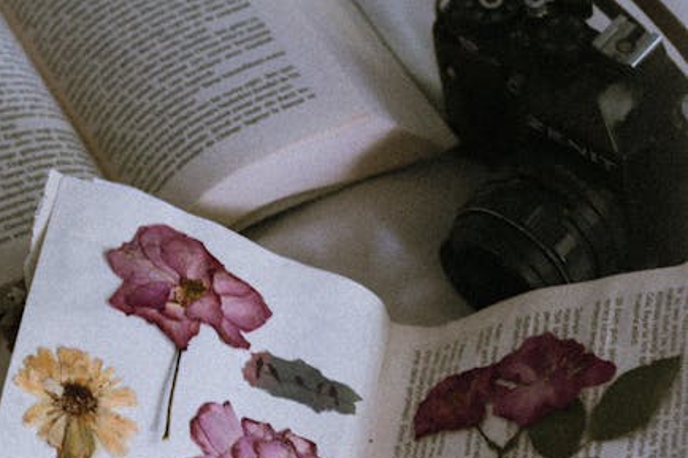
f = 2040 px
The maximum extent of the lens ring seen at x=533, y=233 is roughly 7 cm.
